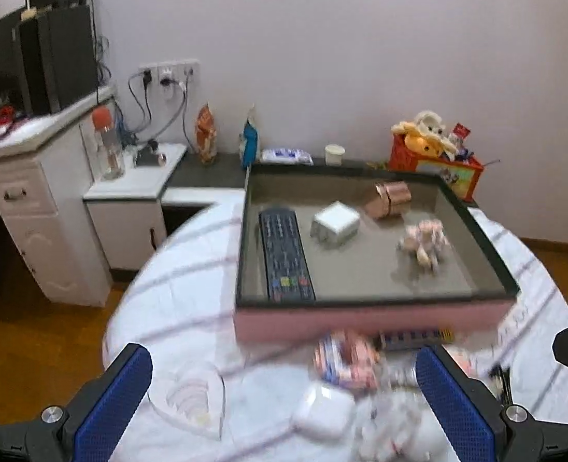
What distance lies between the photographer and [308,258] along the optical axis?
1.171ft

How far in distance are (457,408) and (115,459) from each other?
25.2cm

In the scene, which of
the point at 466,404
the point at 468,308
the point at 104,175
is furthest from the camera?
the point at 104,175

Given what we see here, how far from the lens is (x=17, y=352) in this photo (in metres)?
0.892

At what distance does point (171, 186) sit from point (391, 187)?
0.854 meters

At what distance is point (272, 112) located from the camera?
3.923ft

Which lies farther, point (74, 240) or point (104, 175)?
point (104, 175)

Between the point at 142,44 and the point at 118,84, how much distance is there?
197 millimetres

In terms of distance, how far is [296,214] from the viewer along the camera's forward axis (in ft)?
1.291

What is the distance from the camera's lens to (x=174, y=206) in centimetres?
100.8

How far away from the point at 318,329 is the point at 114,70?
1298 millimetres

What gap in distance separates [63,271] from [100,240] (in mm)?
193

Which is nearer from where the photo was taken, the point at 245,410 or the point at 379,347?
the point at 245,410

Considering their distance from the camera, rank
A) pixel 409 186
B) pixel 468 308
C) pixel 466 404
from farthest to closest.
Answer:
pixel 409 186 > pixel 468 308 > pixel 466 404

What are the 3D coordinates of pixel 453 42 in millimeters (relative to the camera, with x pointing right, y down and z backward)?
(662, -754, -972)

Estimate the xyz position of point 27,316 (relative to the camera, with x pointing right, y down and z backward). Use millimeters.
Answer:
(-1131, 352, -1030)

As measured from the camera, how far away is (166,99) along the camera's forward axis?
113.2 cm

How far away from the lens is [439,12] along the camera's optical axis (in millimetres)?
901

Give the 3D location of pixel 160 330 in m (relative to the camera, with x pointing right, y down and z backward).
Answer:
(-0.115, 0.090, -0.270)

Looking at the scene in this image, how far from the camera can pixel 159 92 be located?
111.4 centimetres

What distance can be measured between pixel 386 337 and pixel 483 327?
123 millimetres

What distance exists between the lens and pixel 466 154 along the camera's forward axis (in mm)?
1093
